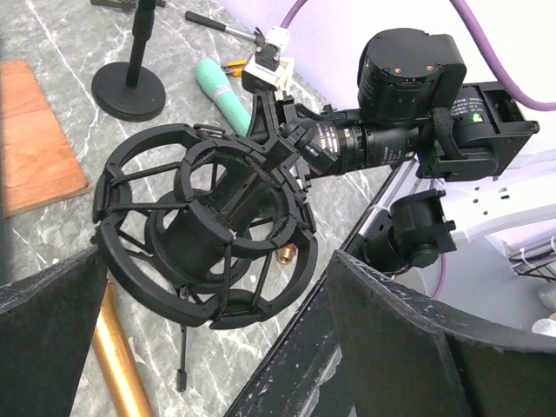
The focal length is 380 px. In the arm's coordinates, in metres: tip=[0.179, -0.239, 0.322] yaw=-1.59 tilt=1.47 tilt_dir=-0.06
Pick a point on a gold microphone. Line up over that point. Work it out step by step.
Gold microphone: at (111, 347)
Going straight down, the gripper lands at: (216, 254)
Gap right in the image ~ -0.013 m
Gap up in the image ~ 0.022 m (as if seen from straight overhead; perspective puts the point's pixel below the landing spot)
Image right, in the arm's axes = (cos(yaw), sin(yaw)) = (cos(-1.59), sin(-1.59)) = (-0.019, -1.000)
Image up, in the arm's axes = (-sin(yaw), cos(yaw)) = (1.000, -0.019)
Move = gap right * image right + gap up * image up = -0.013 * (-0.019, -1.000) + 0.022 * (1.000, -0.019) = (0.022, 0.013) m
Target = tip + move = (0.179, -0.239) + (0.022, 0.013) = (0.201, -0.226) m
Distance to move = sqrt(0.022**2 + 0.013**2) = 0.026 m
Already lined up (within 0.02 m)? 0.026 >= 0.02, so no
